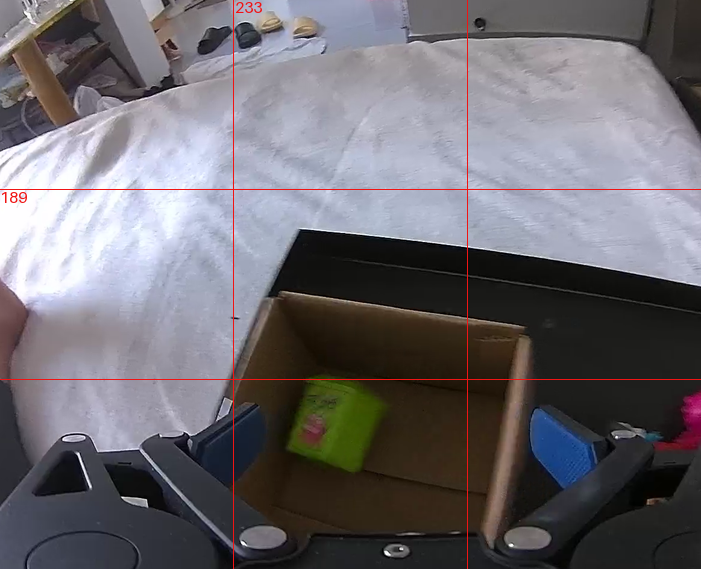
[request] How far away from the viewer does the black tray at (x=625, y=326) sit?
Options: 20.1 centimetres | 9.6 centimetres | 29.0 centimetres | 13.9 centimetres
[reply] 29.0 centimetres
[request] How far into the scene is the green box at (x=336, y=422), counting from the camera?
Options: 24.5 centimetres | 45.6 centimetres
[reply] 24.5 centimetres
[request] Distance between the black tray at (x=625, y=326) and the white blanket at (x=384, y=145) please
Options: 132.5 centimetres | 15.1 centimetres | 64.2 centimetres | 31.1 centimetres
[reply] 31.1 centimetres
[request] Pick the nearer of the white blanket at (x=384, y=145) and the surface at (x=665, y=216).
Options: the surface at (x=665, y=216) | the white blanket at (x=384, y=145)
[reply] the surface at (x=665, y=216)
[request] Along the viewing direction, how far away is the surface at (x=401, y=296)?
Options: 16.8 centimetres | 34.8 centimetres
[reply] 34.8 centimetres
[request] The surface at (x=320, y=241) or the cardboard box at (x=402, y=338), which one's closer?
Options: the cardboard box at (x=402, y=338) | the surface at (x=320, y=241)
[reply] the cardboard box at (x=402, y=338)
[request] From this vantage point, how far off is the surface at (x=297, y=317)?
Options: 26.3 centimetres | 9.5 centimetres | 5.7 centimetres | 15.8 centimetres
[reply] 26.3 centimetres
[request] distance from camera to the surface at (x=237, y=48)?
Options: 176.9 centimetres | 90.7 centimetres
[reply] 176.9 centimetres
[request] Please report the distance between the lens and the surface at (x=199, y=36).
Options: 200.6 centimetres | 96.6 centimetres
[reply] 200.6 centimetres
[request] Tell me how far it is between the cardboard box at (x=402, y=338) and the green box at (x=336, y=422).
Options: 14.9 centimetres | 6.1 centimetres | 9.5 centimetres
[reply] 6.1 centimetres
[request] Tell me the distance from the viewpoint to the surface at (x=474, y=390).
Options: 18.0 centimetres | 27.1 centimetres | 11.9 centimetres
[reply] 27.1 centimetres
